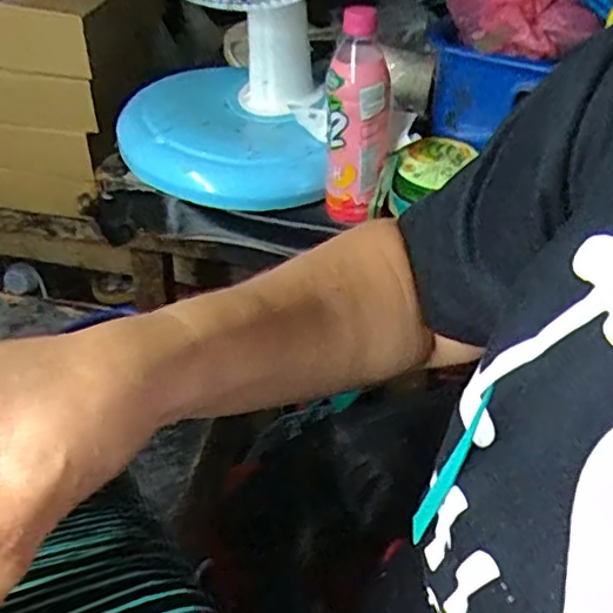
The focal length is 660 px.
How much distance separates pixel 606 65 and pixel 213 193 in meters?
0.52

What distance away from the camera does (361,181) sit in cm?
67.1

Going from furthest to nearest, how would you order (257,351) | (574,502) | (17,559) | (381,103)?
(381,103) → (257,351) → (574,502) → (17,559)

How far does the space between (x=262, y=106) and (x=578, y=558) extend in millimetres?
699

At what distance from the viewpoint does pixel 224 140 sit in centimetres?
73.3

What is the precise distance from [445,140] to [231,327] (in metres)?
0.52

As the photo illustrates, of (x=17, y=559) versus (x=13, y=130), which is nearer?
(x=17, y=559)

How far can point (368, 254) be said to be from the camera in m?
0.35

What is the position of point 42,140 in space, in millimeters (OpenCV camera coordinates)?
(-359, -226, 910)

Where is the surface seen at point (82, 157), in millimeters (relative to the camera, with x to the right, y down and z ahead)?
(-318, -211, 951)

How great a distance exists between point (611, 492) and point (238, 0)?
1.885 ft

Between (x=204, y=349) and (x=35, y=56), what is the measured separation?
2.435 feet

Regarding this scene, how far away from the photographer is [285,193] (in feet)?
2.35

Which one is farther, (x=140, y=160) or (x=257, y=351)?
(x=140, y=160)

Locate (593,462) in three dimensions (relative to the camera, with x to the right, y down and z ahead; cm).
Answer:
(8.5, 4.6, 19.4)

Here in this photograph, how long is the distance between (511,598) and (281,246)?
1.800 ft

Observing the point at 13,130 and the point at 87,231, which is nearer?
the point at 13,130

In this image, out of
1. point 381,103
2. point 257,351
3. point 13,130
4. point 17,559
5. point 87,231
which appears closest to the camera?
point 17,559

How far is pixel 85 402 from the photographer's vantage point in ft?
0.67

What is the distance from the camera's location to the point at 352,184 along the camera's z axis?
674mm

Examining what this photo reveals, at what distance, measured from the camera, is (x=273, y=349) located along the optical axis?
0.29m

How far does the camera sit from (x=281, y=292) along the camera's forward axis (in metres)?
0.30

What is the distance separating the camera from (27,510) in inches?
7.27
